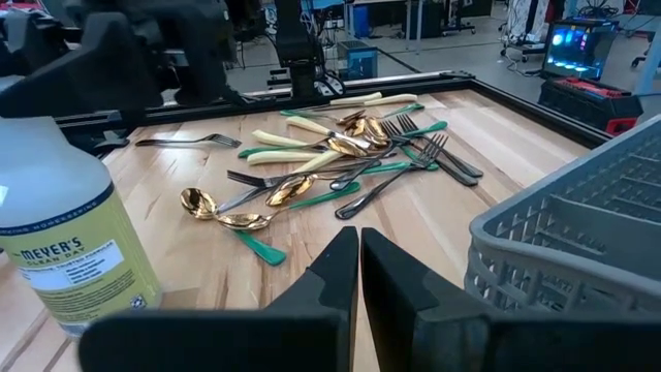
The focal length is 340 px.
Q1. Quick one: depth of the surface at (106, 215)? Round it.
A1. 21 cm

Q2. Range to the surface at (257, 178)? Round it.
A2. 44 cm

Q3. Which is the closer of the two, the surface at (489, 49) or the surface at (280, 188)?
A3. the surface at (280, 188)

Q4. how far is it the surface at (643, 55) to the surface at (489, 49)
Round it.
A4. 155 cm

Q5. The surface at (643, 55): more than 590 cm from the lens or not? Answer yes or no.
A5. no

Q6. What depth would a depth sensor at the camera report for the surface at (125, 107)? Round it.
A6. 21 cm

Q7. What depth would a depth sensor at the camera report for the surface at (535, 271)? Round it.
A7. 12 cm

